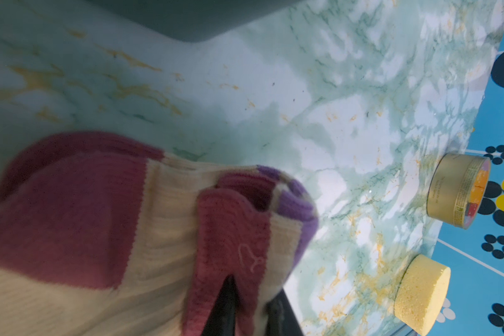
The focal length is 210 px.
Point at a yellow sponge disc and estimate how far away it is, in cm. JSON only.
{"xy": [425, 281], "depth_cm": 29.0}
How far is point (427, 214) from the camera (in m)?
0.314
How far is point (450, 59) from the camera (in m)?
0.243
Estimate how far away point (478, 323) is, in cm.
36.1
